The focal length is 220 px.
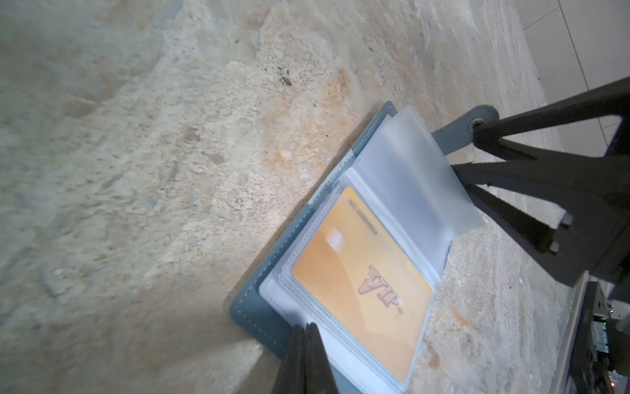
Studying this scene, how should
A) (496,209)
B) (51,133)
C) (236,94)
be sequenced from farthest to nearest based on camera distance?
1. (496,209)
2. (236,94)
3. (51,133)

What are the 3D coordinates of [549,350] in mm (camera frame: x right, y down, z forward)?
(274, 145, 244)

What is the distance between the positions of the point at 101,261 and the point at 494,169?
18.0 centimetres

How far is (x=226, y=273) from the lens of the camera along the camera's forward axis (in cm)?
9.1

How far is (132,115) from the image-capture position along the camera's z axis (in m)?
0.084

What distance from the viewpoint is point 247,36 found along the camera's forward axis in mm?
116

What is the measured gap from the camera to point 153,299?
7.8 cm

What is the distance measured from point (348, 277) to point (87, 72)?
131 mm

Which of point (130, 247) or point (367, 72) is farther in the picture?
point (367, 72)

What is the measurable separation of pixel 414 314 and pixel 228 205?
0.119m

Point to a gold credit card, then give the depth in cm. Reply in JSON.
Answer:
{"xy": [358, 290], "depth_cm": 11.1}

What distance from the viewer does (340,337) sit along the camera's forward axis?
10.3cm

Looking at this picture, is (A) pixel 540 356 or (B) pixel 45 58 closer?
(B) pixel 45 58

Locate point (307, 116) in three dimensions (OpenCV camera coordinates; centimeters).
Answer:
(0.2, -5.0, 12.6)

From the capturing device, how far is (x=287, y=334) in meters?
0.096

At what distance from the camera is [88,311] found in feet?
0.228

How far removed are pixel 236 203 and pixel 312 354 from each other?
0.206ft

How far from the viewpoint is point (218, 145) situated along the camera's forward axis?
0.098 metres
